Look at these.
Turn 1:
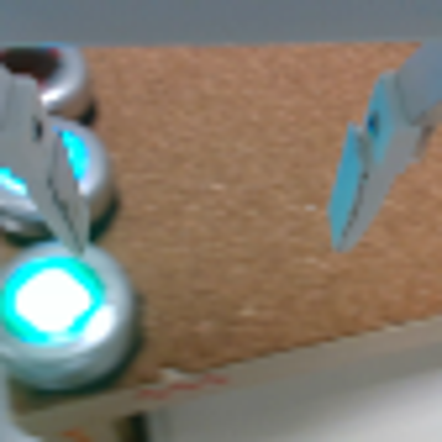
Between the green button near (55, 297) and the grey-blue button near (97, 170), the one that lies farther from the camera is the grey-blue button.
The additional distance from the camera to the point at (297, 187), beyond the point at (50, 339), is 0.087 m.
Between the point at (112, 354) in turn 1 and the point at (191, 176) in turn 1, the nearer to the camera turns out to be the point at (112, 354) in turn 1.
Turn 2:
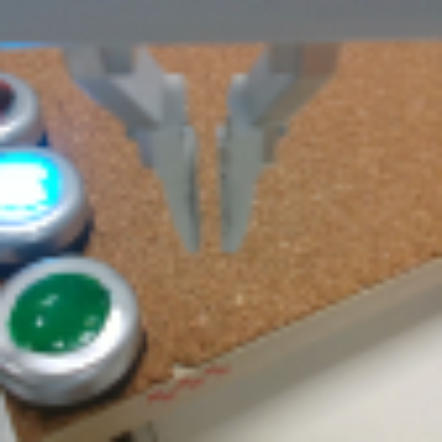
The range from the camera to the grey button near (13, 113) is 0.317 m.
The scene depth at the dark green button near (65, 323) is 0.240 m.
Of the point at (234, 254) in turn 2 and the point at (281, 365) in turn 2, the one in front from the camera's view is the point at (234, 254) in turn 2.
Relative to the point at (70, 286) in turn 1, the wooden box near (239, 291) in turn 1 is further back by 0.040 m.
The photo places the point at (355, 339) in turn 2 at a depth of 0.406 m.
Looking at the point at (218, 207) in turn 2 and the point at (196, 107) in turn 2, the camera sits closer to the point at (218, 207) in turn 2.
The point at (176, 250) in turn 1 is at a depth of 0.305 m.
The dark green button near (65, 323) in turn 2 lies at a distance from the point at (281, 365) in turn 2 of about 0.192 m.
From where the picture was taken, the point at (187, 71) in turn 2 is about 0.417 m away.
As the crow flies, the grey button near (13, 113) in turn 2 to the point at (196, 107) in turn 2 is 0.127 m.
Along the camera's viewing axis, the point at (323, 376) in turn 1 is 0.372 m out.
